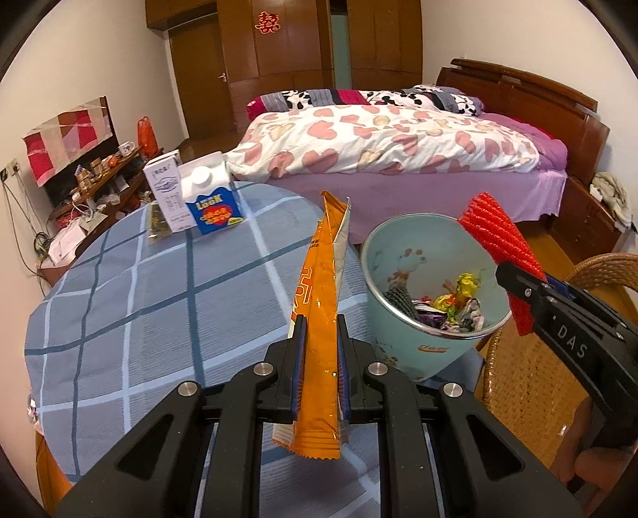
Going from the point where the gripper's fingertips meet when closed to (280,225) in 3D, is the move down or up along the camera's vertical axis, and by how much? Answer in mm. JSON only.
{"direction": "up", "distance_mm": 86}

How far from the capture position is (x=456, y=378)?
1.218 feet

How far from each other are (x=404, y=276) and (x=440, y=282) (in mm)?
71

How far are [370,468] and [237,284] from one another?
0.786 ft

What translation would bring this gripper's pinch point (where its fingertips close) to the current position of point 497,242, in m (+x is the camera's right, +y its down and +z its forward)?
(0.126, -0.048, 0.010)

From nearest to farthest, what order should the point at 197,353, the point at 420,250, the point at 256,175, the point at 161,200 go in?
the point at 197,353, the point at 161,200, the point at 420,250, the point at 256,175

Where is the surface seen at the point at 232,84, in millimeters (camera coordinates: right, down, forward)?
(-1123, -2302, 2430)

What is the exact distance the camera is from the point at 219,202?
12.99 inches

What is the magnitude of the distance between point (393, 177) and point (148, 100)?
3131 millimetres

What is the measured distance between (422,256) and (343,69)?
3.237 meters

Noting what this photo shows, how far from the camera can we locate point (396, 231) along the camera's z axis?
1.205 ft

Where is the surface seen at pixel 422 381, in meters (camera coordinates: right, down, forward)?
(0.181, 0.209, 0.369)

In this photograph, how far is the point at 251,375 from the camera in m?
0.071

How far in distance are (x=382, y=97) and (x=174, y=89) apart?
3.294 m

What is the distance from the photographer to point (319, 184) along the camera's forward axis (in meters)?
0.795

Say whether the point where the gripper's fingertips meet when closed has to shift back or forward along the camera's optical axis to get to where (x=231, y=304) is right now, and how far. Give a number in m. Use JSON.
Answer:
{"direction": "forward", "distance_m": 0.124}

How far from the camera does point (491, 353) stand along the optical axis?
351mm

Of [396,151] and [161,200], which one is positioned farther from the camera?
[396,151]

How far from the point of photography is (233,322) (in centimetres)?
23.8

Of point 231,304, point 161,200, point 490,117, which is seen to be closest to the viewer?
point 231,304

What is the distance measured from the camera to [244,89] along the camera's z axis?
2.505 m

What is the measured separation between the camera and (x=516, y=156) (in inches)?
31.44

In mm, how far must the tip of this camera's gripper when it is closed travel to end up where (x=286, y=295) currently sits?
127

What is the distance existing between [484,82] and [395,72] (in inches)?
61.54

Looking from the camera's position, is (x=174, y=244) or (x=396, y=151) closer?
(x=174, y=244)

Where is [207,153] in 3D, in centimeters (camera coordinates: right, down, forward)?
(-140.6, -137.2, 266.4)

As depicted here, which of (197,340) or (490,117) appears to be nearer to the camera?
(197,340)
